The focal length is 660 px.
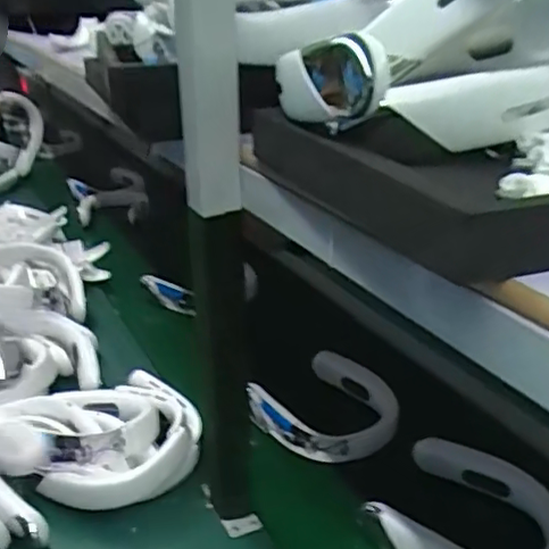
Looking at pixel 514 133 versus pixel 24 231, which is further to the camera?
pixel 24 231

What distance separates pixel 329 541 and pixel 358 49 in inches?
25.61

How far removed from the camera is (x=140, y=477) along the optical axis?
0.785 meters

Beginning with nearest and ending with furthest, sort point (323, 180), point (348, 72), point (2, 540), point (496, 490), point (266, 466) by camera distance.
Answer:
point (348, 72), point (323, 180), point (2, 540), point (496, 490), point (266, 466)

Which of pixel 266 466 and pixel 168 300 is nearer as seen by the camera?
pixel 266 466

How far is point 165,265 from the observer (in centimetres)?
129.4

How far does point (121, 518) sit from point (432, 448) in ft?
1.345

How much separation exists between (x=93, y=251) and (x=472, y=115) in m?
1.095

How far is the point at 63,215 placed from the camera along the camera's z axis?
160.9 centimetres

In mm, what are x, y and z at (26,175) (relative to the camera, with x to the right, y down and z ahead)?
(-748, -297, 1968)

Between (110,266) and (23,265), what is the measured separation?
0.605 feet

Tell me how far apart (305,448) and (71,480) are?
1.068ft

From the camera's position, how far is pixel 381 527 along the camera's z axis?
0.768 metres

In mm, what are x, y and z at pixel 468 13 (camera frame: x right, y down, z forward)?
(140, -189, 507)

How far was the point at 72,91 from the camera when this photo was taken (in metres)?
1.248

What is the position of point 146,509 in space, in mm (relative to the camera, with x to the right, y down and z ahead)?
(-163, 299, 811)

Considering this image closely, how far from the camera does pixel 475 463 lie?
0.826m

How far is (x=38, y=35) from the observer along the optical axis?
4.812ft

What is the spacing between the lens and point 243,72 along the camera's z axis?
615 mm

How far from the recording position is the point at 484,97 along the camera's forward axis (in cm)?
47.7

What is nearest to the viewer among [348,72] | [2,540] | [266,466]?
[348,72]

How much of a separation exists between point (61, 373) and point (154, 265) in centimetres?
36.2

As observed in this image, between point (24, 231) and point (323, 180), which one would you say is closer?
point (323, 180)
